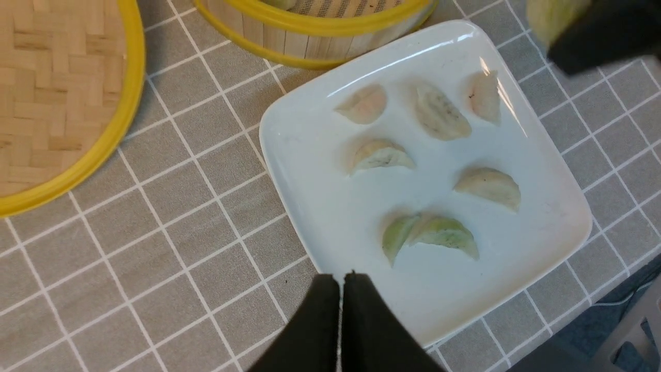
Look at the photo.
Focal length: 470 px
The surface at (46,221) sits 36.2 cm from the camera.
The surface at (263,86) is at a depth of 41.1 cm.
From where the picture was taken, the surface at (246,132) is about 40.0 cm away.
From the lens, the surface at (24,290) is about 35.0 cm away.
